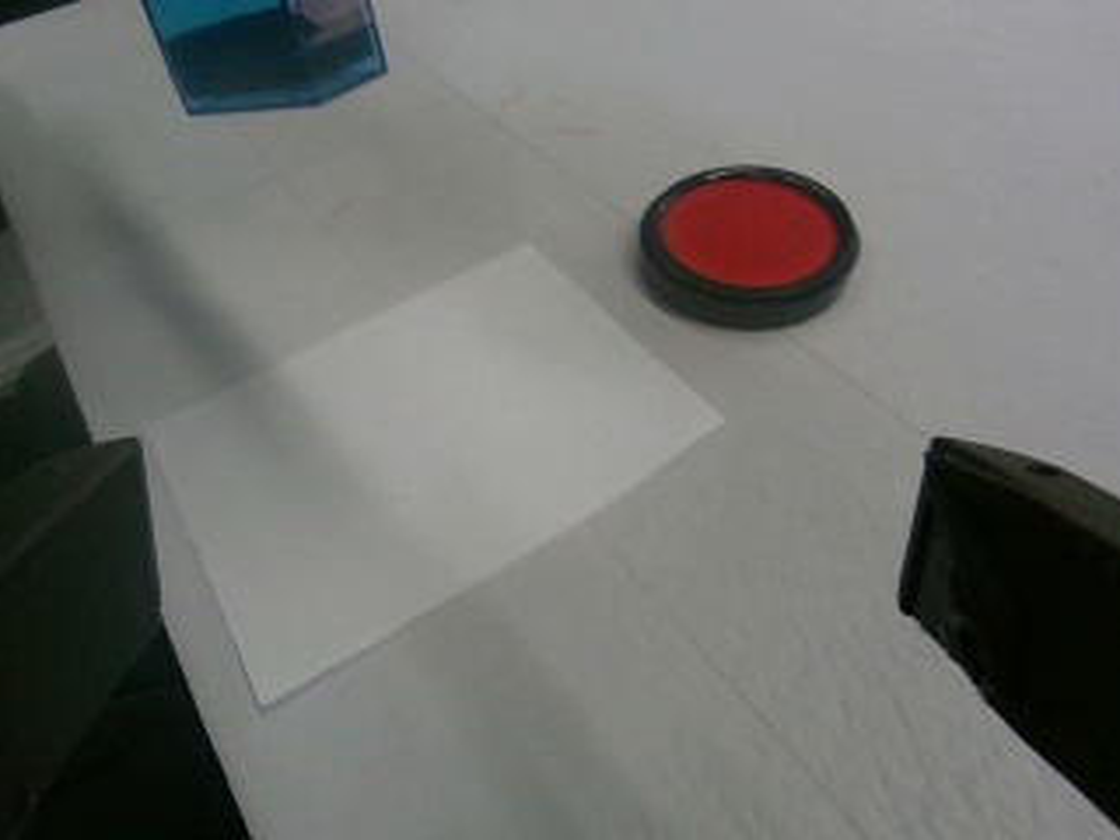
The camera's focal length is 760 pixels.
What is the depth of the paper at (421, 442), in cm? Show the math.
Actual span ≈ 14.4 cm
Edges: (207, 568), (618, 328)
Span in pixels = √((618 - 207)² + (568 - 328)²) = 476 px
Distance = focal length × actual span / span in pixels = 760 × 14.4 / 476 = 23.0 cm
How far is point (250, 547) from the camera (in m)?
0.211
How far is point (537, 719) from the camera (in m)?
0.174
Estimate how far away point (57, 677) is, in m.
0.062
